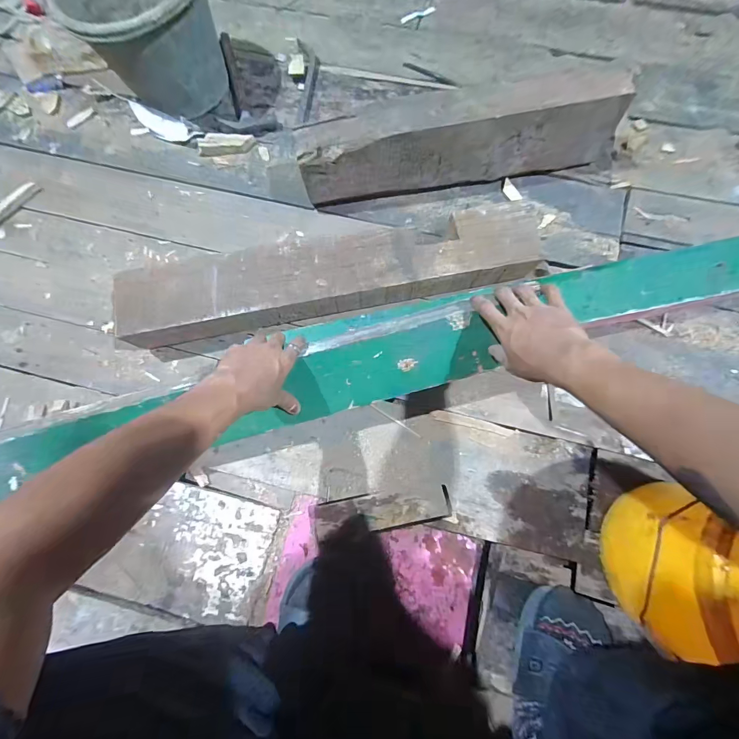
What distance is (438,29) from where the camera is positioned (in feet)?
2.912

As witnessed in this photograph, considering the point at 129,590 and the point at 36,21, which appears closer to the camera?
the point at 129,590

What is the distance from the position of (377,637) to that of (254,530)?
238 mm

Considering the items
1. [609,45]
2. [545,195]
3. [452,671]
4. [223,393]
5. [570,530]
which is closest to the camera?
[223,393]

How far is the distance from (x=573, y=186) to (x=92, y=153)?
39.54 inches

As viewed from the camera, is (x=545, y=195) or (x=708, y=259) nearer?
(x=708, y=259)

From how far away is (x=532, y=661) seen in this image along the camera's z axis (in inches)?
19.07

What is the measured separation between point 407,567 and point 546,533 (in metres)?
0.222

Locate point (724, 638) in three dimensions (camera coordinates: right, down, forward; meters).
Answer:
(0.314, 0.238, 0.322)

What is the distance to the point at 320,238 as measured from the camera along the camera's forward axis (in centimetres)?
60.5

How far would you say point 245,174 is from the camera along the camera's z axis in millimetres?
761

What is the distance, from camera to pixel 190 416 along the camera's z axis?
1.027 feet

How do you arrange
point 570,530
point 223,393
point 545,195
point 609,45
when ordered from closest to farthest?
point 223,393 < point 570,530 < point 545,195 < point 609,45

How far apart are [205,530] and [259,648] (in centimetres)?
23.6

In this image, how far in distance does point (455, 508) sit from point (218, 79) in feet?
3.186

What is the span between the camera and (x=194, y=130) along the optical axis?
0.781 meters

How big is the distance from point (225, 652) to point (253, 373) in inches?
9.93

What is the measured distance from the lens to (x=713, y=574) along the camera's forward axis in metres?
0.338

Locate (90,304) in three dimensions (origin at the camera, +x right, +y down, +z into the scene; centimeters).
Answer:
(-52.2, -12.1, 67.8)

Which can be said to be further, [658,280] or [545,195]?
[545,195]

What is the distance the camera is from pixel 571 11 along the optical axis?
84.9 centimetres

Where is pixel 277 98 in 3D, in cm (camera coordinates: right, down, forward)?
(-20.8, -61.3, 82.3)

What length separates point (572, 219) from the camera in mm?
705
